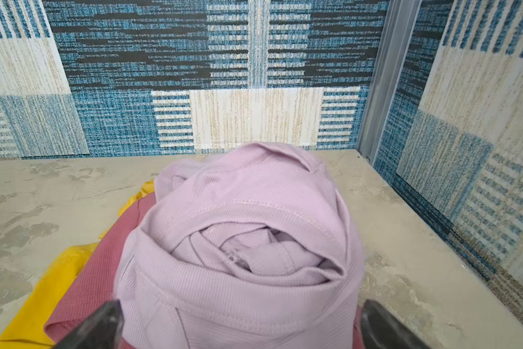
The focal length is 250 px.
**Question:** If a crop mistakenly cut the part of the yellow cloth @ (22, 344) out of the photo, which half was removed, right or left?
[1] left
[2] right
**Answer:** [1]

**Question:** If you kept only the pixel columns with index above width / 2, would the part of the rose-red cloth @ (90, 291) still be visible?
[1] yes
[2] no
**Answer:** [2]

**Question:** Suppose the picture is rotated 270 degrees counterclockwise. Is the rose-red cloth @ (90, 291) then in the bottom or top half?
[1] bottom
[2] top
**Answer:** [2]

